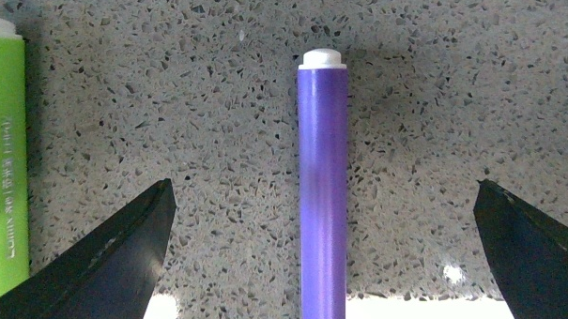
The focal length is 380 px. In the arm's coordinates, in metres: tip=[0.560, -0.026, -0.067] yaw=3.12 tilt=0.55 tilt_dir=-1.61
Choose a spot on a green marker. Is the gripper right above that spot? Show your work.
Green marker: pixel (7, 174)
Where the gripper would land: (314, 185)
Gap right in the image ≈ -0.098 m
Gap up in the image ≈ 0.001 m
Image right, in the arm's axes = (cos(yaw), sin(yaw)) = (cos(3.12), sin(3.12)) = (-1.000, 0.022)
Image up, in the arm's axes = (-sin(yaw), cos(yaw)) = (-0.022, -1.000)
Move = gap right * image right + gap up * image up = -0.098 * (-1.000, 0.022) + 0.001 * (-0.022, -1.000) = (0.098, -0.003) m
Target = tip + move = (0.560, -0.026) + (0.098, -0.003) = (0.658, -0.029) m
Length of the move = sqrt(0.098^2 + (-0.003)^2) = 0.098 m
Lined up (within 0.02 m)? 0.098 >= 0.02, so no
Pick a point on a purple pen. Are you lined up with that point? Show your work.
Purple pen: pixel (322, 73)
Where the gripper would land: (314, 185)
Gap right in the image ≈ 0.001 m
Gap up in the image ≈ 0.035 m
Image right, in the arm's axes = (cos(yaw), sin(yaw)) = (cos(3.12), sin(3.12)) = (-1.000, 0.022)
Image up, in the arm's axes = (-sin(yaw), cos(yaw)) = (-0.022, -1.000)
Move = gap right * image right + gap up * image up = 0.001 * (-1.000, 0.022) + 0.035 * (-0.022, -1.000) = (-0.002, -0.035) m
Target = tip + move = (0.560, -0.026) + (-0.002, -0.035) = (0.558, -0.061) m
Length of the move = sqrt((-0.002)^2 + (-0.035)^2) = 0.035 m
Lined up (within 0.02 m)? 0.035 >= 0.02, so no
